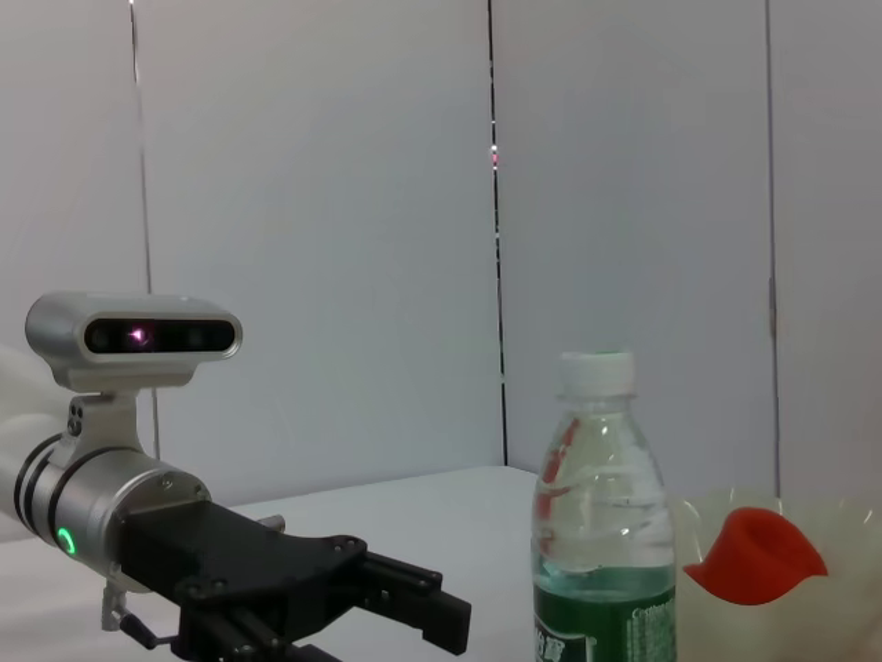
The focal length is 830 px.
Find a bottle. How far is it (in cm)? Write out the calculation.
Pixel: (604, 573)
Edges: (534, 507), (666, 507)
Size in pixels = 666 - 534 = 132 px
True size ≈ 5.4 cm
Depth = focal length * true size / size in pixels = 830 * 5.4 / 132 = 34.0 cm
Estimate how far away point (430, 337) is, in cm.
96.7
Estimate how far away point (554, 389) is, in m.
0.92
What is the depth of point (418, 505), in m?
0.83
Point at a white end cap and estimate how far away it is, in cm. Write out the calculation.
Pixel: (589, 375)
Edges: (561, 376), (634, 374)
Size in pixels = sqrt((634 - 561)^2 + (376 - 374)^2) = 73 px
True size ≈ 3.0 cm
Depth = focal length * true size / size in pixels = 830 * 3.0 / 73 = 34.1 cm
